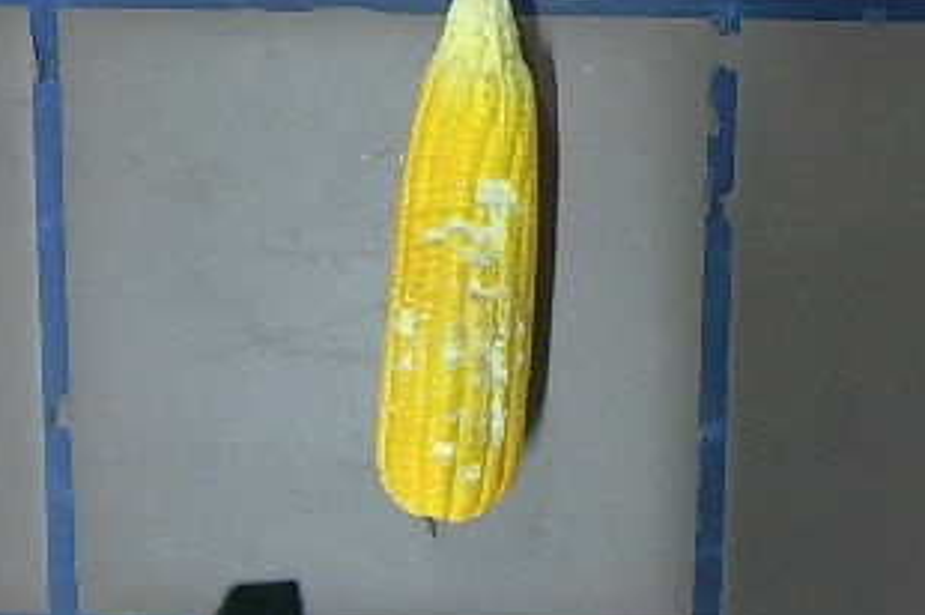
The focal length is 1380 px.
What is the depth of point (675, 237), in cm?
49.4
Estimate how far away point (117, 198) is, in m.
0.495
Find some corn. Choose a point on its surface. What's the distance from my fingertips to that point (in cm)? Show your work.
Where the fingertips would meet: pixel (715, 609), depth ≈ 16.0 cm
Corn: pixel (458, 347), depth ≈ 45.2 cm
Forward = object depth − fingertip depth = 45.2 − 16.0 = 29.2 cm
Right of the fingertips ≈ -6.1 cm
Down from the fingertips ≈ 1.9 cm
Straight-line distance = √(forward² + right² + down²) = √(29.2² + (-6.1)² + 1.9²) = 29.9 cm
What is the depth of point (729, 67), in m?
0.485
